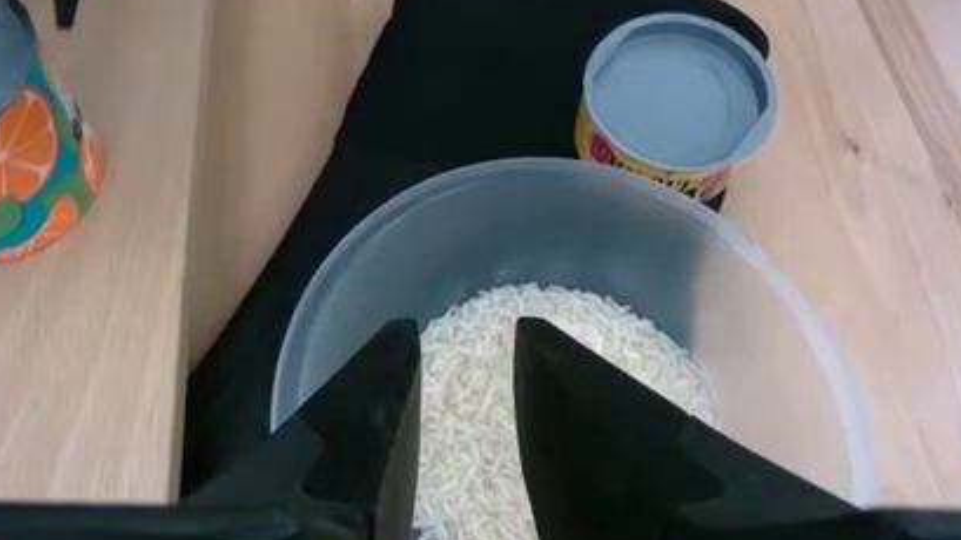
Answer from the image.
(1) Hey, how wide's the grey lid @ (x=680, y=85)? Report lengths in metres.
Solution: 0.064 metres.
